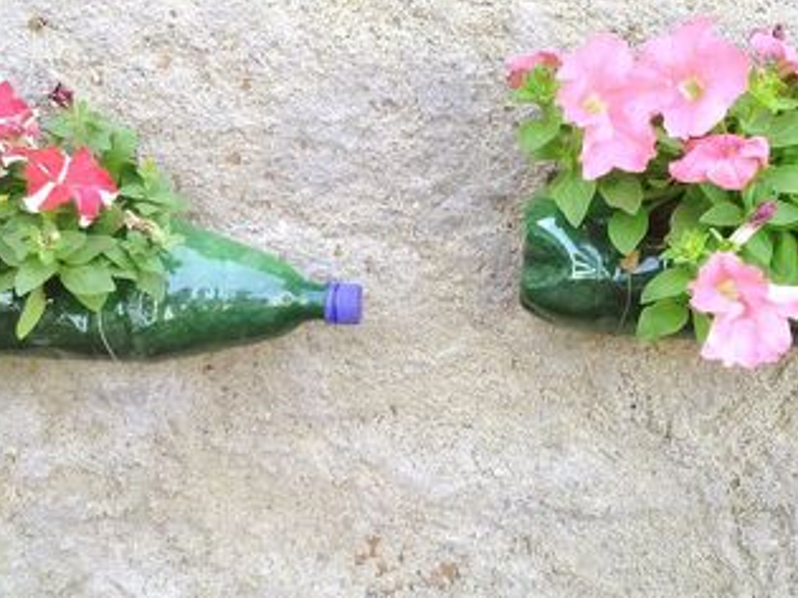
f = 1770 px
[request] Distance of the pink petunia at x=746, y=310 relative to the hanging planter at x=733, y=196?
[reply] Estimated: 9 cm.
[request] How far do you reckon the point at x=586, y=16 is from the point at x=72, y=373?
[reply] Around 45 cm.
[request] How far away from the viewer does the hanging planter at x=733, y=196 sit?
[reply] Roughly 112 cm.
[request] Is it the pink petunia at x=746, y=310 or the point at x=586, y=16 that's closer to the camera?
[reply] The pink petunia at x=746, y=310 is nearer the lens.
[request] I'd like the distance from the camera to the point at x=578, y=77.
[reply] I'd say 110 cm.
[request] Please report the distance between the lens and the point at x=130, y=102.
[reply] 124 cm, roughly.
